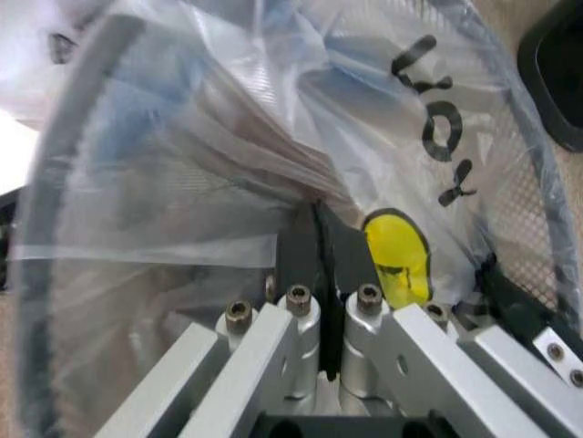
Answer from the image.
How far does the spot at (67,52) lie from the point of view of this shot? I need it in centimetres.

23.7

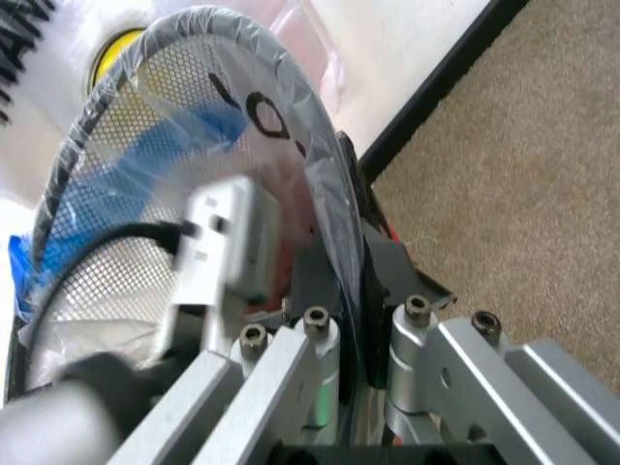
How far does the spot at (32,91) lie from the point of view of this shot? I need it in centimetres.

29.5

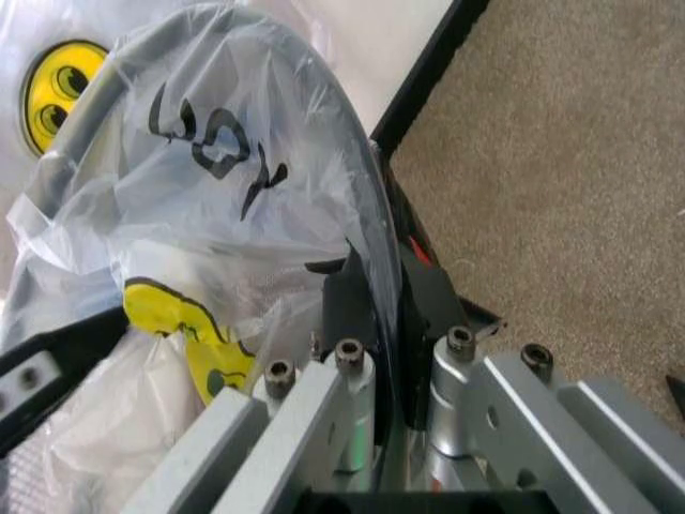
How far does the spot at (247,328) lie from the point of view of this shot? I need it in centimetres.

13.9

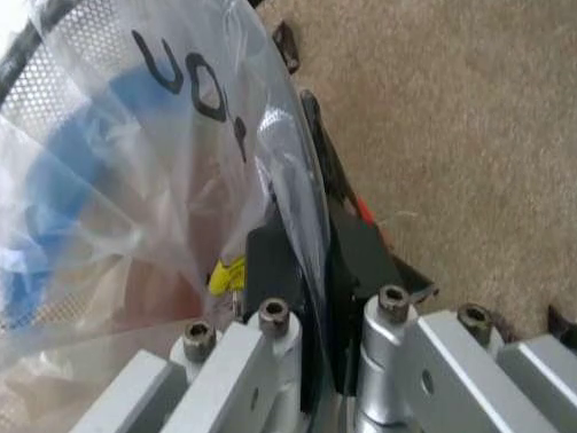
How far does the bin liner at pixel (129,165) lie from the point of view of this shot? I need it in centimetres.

19.5

